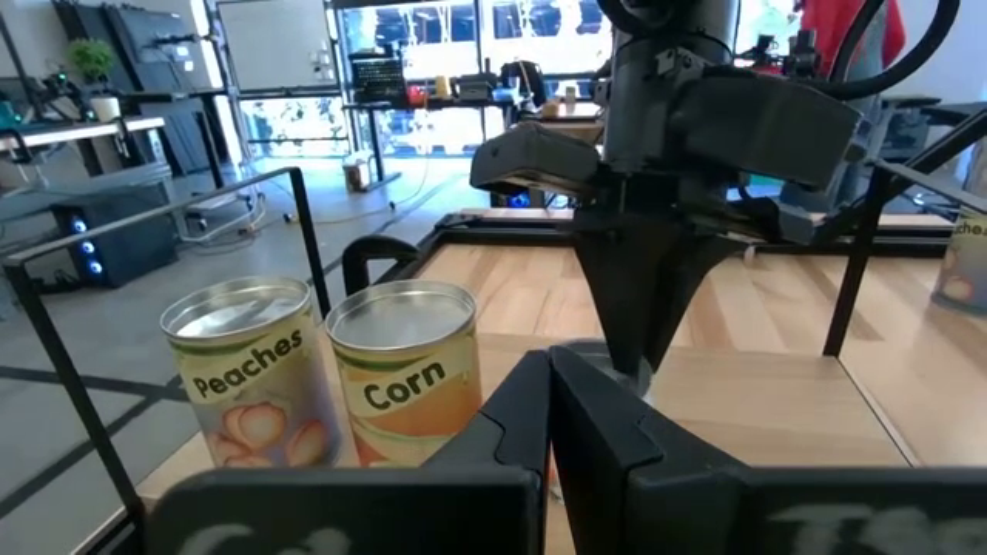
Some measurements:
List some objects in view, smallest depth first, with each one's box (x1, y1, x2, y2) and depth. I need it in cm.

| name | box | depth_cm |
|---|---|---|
| corn can | [325, 281, 481, 467] | 20.4 |
| black metal frame | [3, 166, 332, 541] | 21.2 |
| peaches can | [160, 278, 341, 467] | 22.9 |
| black computer tower | [51, 185, 177, 288] | 277.6 |
| green potted plant | [68, 39, 120, 122] | 345.3 |
| whiteboard | [219, 0, 338, 91] | 396.7 |

